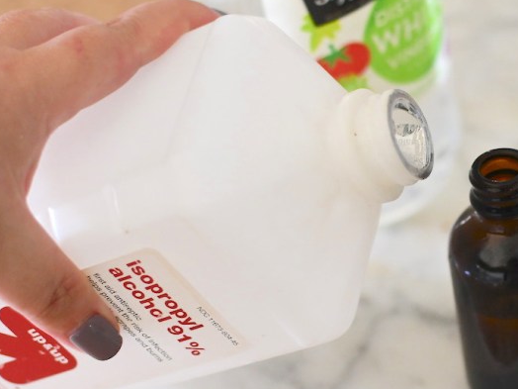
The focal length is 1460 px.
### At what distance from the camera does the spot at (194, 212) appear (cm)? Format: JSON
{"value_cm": 39.7}

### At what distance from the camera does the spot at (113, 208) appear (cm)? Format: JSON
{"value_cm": 40.4}

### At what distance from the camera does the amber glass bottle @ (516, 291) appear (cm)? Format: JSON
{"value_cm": 44.0}

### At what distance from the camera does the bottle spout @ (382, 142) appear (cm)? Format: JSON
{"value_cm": 40.9}

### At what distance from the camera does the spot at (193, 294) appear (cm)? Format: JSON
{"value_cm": 42.0}

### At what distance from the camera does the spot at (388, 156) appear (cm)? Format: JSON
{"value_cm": 41.0}

